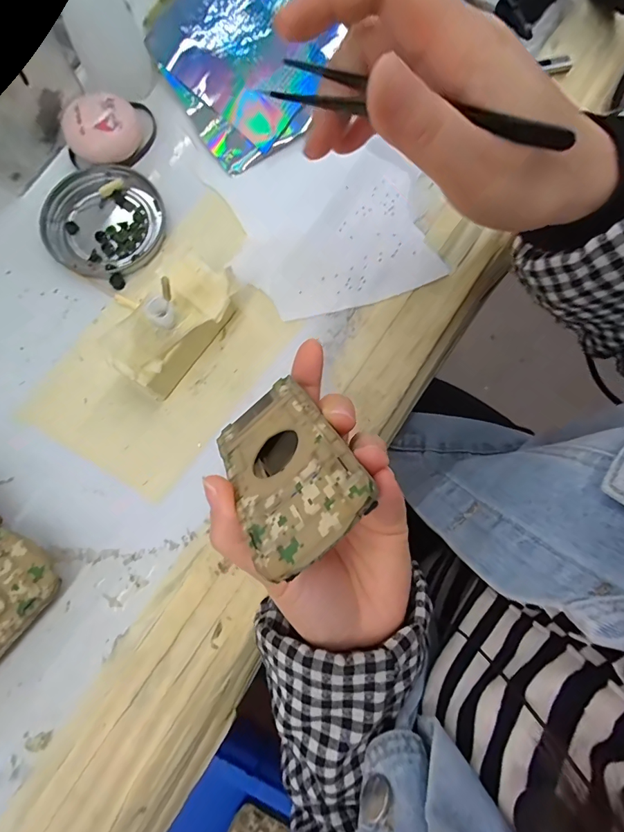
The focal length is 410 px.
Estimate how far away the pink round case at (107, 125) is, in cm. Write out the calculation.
Opposite edges: (61, 128), (155, 128)
Physical size ≈ 6.4 cm
Size in pixels = 155 − 61 = 94 px
Depth = focal length × physical size / size in pixels = 410 × 6.4 / 94 = 27.9 cm
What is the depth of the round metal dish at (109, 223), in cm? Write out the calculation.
Opposite edges: (39, 223), (165, 223)
Physical size ≈ 8.5 cm
Size in pixels = 165 − 39 = 126 px
Depth = focal length × physical size / size in pixels = 410 × 8.5 / 126 = 27.7 cm
